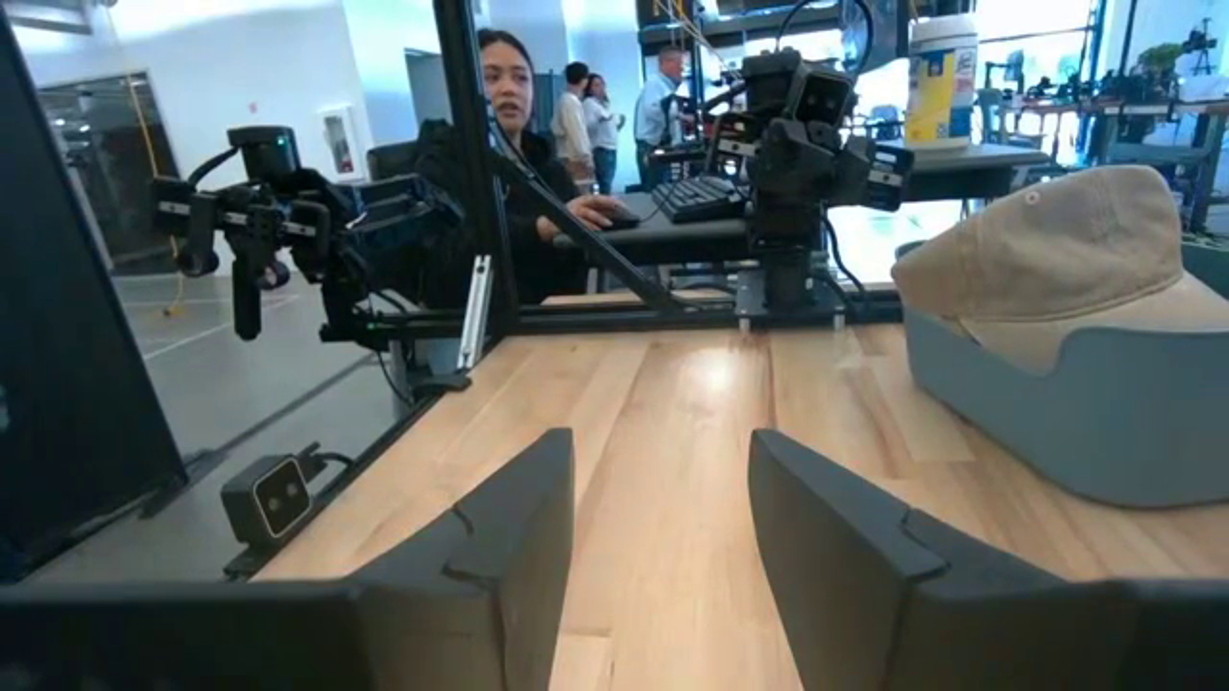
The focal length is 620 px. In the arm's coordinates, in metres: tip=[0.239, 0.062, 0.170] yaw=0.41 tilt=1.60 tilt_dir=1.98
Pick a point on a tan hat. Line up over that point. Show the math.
Tan hat: pixel (1060, 262)
Where the gripper would land: below the picture
Offset right in the picture ≈ 0.270 m
Offset up in the picture ≈ 0.288 m
Picture right, in the arm's axes = (cos(yaw), sin(yaw)) = (cos(0.41), sin(0.41)) = (0.917, 0.399)
Picture up, in the arm's axes = (-sin(yaw), cos(yaw)) = (-0.399, 0.917)
Move = offset right × picture right + offset up × picture up = 0.270 × (0.917, 0.399) + 0.288 × (-0.399, 0.917) = (0.133, 0.372) m
Goal = tip + move = (0.239, 0.062) + (0.133, 0.372) = (0.372, 0.434) m
Length of the move = √(0.133² + 0.372²) = 0.395 m
Lined up before the move (within 0.02 m)? 0.395 ≥ 0.02, so no
